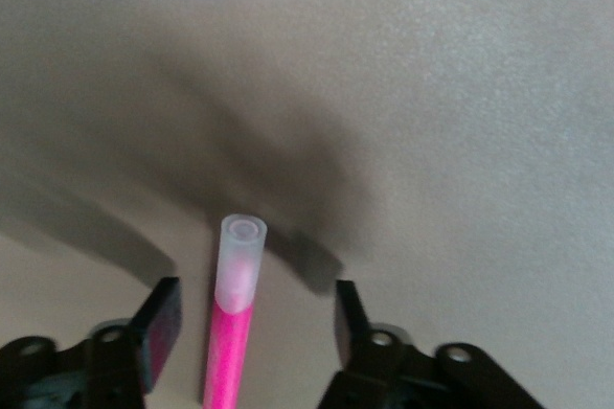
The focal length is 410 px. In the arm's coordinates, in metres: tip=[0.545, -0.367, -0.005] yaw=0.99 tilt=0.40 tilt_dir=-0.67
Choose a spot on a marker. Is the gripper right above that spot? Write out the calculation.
Marker: at (230, 336)
Going straight down, the gripper lands at: (256, 315)
Offset right in the picture: about -0.011 m
Offset up in the picture: about -0.005 m
Picture right, in the arm's axes = (cos(yaw), sin(yaw)) = (cos(0.99), sin(0.99)) = (0.549, 0.836)
Picture up, in the arm's axes = (-sin(yaw), cos(yaw)) = (-0.836, 0.549)
Move = offset right * picture right + offset up * picture up = -0.011 * (0.549, 0.836) + (-0.005) * (-0.836, 0.549) = (-0.002, -0.012) m
New position = tip + move = (0.545, -0.367) + (-0.002, -0.012) = (0.543, -0.379) m
Distance to move = sqrt((-0.002)^2 + (-0.012)^2) = 0.012 m
Lined up (within 0.02 m)? 0.012 < 0.02, so yes
